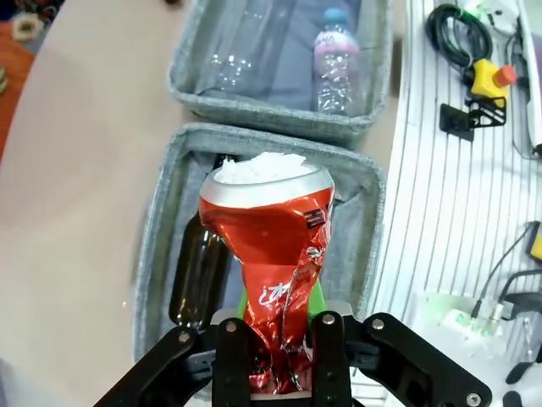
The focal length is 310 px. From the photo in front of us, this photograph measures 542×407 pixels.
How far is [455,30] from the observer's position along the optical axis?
50.1 cm

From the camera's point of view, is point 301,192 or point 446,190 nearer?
point 301,192

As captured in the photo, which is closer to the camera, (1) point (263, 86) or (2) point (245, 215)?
(2) point (245, 215)

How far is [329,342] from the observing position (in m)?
0.094

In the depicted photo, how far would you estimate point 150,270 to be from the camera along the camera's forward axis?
290 millimetres

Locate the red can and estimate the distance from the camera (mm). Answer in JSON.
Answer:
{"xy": [273, 245], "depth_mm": 108}

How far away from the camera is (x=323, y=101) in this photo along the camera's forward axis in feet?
1.118

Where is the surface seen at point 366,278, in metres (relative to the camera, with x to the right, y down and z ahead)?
(0.092, 0.068, 0.285)

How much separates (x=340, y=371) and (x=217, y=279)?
246 mm

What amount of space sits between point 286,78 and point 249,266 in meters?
0.317

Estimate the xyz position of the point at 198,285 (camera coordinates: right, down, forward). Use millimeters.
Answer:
(-75, 79, 305)

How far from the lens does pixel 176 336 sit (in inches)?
4.03

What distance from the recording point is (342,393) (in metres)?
0.074

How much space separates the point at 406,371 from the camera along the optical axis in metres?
0.086

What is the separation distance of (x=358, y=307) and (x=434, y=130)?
39.1 centimetres

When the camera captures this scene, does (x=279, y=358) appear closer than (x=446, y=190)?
Yes

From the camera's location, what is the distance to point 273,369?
0.107m

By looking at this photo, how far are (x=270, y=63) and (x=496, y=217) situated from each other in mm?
506
